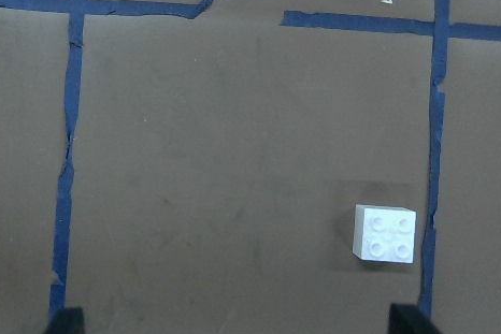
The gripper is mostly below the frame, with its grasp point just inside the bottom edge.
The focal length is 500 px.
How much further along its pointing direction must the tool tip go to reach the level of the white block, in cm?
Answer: 14.3 cm
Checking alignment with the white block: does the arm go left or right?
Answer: Right
